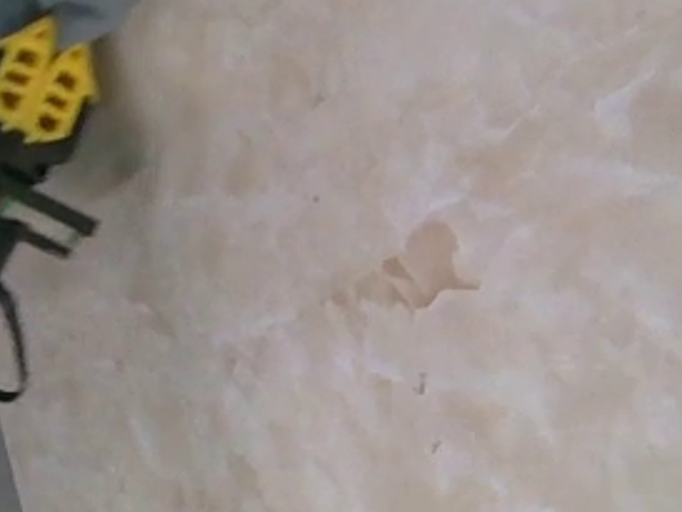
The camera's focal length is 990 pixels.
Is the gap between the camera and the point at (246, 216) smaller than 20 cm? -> No
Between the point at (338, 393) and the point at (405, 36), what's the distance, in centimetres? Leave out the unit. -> 14.6
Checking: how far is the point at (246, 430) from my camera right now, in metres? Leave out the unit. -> 0.453
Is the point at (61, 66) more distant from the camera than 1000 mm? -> No
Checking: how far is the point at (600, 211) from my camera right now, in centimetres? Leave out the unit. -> 27.3
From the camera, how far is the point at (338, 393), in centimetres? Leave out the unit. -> 39.0
